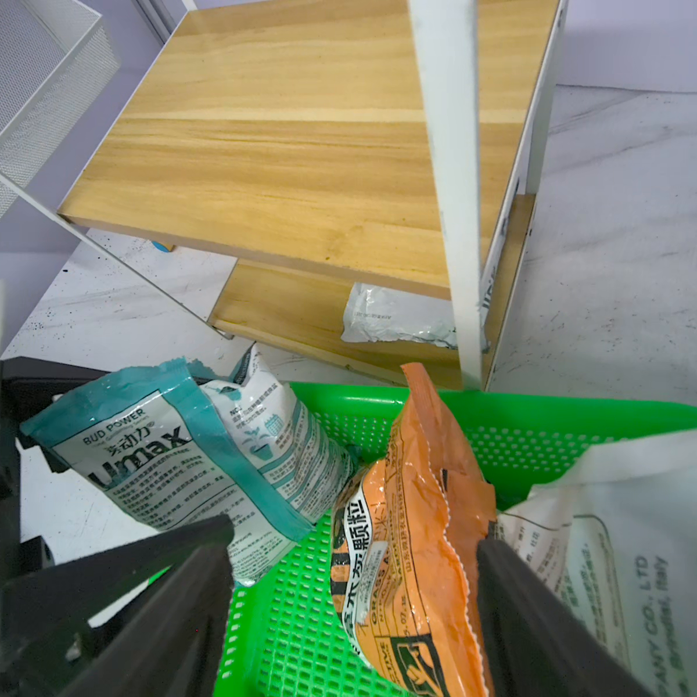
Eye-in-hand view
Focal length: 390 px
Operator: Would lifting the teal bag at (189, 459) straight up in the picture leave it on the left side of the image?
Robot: Yes.
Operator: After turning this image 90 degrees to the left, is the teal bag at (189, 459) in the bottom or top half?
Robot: Bottom.
